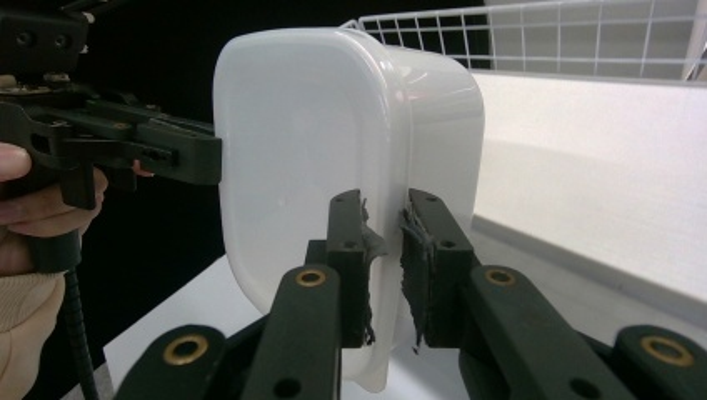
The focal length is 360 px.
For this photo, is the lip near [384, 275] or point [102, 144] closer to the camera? The lip near [384, 275].
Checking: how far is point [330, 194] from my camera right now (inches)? Approx. 5.3 in.
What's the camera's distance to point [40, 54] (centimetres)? Approx. 18.2 cm.
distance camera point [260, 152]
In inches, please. Approx. 6.6 in.
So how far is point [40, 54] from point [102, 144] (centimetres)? Approx. 6.6 cm.
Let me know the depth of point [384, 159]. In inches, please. Approx. 4.0 in.
